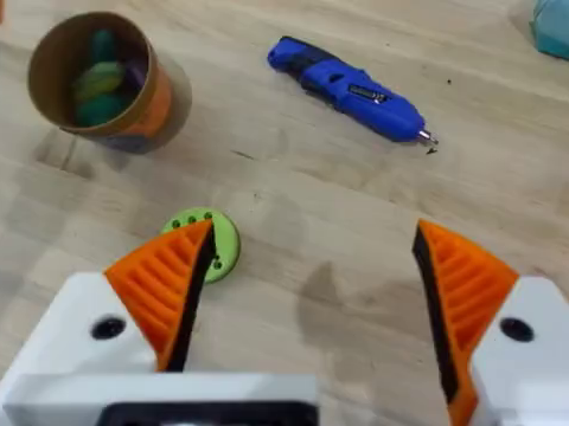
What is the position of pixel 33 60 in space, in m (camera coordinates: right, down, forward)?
(-0.267, -0.163, 0.471)

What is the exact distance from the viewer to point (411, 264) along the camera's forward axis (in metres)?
0.485

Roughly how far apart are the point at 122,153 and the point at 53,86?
103 millimetres

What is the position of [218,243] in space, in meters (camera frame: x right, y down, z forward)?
(-0.074, 0.034, 0.495)

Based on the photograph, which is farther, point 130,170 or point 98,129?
point 130,170

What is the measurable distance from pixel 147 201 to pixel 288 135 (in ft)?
0.623

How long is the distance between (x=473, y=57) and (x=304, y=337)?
1.285 ft

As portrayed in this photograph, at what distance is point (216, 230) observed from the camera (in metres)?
0.499

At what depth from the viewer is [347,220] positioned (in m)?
0.502

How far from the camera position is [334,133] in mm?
522

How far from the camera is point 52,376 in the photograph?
109 mm

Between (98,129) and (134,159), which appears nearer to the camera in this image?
(98,129)

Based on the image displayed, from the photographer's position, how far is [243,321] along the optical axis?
19.56 inches

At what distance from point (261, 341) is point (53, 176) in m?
0.332

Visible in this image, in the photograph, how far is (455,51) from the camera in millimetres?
521

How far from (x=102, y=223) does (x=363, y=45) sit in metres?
0.390

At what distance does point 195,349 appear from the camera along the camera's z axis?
1.634ft

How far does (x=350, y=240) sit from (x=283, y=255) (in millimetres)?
78

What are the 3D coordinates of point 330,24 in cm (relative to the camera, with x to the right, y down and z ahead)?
(5.8, -24.1, 54.7)

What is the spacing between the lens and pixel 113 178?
546 millimetres
